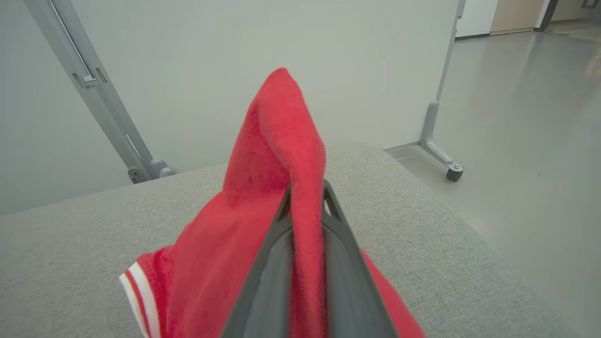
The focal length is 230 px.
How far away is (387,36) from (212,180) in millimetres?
625

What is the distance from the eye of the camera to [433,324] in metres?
0.172

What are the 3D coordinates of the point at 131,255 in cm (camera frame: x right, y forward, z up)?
(-18.4, 24.7, -9.4)

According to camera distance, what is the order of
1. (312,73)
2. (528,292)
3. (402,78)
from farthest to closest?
(402,78)
(312,73)
(528,292)

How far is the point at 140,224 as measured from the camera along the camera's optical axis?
28.5 centimetres

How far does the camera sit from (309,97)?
2.263 feet

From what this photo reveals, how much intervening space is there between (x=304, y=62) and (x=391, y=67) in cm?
28.2

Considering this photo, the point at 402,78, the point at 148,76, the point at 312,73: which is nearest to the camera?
the point at 148,76

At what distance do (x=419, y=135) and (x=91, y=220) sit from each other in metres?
0.942

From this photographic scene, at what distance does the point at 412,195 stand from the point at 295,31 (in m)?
0.506

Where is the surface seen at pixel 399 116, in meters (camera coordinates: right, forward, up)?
(0.347, 0.810, 0.185)

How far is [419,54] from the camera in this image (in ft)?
2.315

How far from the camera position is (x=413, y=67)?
723 millimetres

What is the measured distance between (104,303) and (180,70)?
533 mm

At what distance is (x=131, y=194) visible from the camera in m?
0.349

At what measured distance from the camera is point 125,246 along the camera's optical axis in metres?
0.258

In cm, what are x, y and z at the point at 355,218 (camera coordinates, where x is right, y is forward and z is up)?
(6.2, 26.1, -5.6)

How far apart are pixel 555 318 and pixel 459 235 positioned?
88mm

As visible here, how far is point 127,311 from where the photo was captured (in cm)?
19.9

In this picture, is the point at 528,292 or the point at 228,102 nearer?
the point at 528,292

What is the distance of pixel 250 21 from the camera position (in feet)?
1.736

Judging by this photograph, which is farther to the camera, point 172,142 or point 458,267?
point 172,142

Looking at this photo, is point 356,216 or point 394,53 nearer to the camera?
point 356,216
